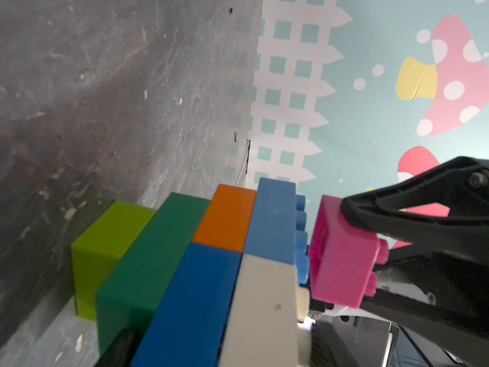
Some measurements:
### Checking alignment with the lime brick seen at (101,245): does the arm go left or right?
left

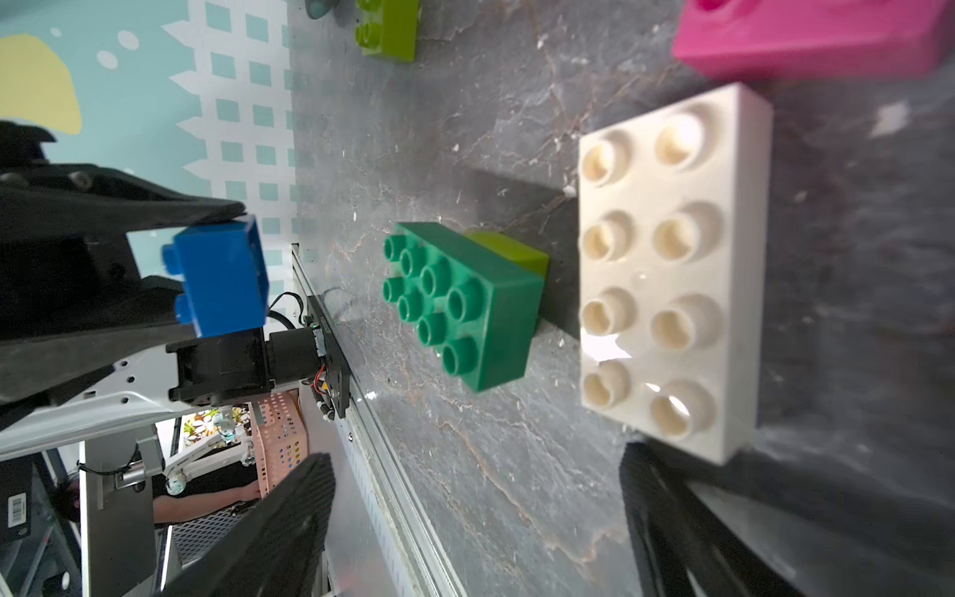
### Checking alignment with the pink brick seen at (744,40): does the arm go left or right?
right

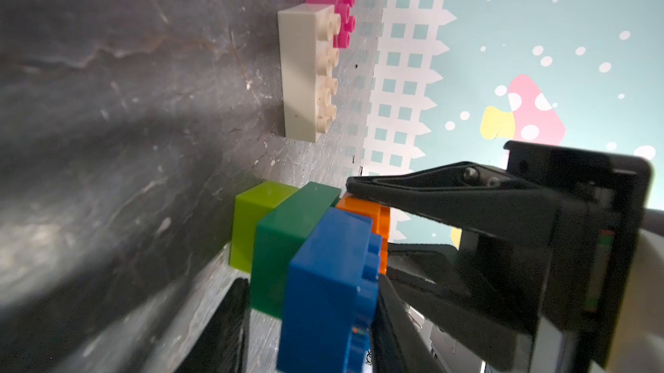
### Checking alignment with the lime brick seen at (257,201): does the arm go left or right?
left

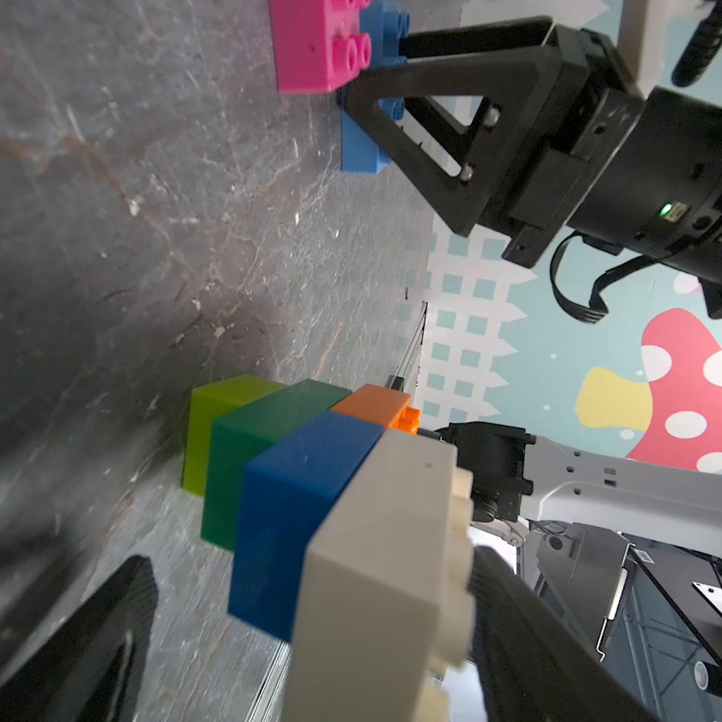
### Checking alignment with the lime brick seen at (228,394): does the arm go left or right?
left

